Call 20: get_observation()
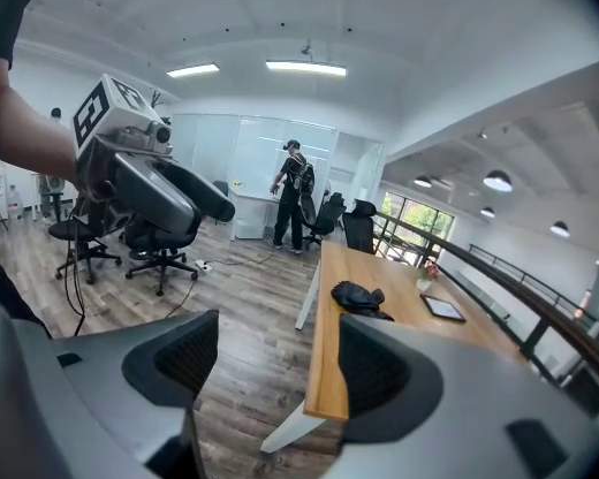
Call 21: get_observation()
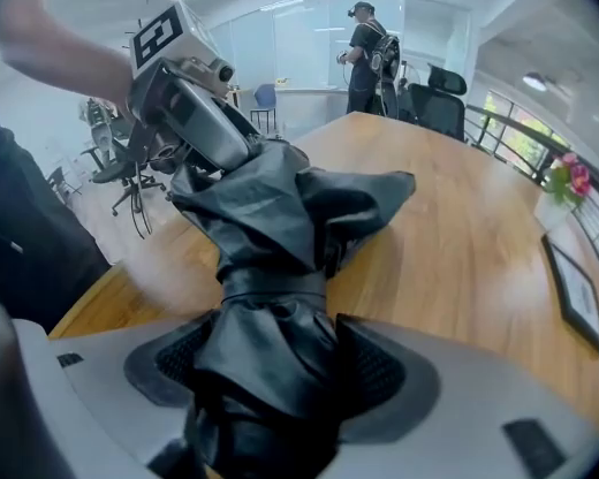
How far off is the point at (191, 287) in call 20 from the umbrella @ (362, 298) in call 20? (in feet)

4.9 feet

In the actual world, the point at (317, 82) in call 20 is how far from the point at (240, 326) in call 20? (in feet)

13.8 feet

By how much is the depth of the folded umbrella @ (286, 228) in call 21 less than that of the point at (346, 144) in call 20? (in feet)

11.1 feet

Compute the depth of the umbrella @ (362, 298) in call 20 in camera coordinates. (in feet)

1.6 feet

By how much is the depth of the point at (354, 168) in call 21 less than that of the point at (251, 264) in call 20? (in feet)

6.1 feet

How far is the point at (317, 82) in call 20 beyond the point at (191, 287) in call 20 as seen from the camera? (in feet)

4.6 feet

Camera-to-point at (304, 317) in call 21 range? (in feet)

0.3 feet

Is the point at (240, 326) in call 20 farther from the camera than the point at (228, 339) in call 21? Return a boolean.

true

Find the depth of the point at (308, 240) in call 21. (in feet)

0.3 feet

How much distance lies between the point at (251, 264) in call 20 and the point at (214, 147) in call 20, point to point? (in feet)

10.3 feet

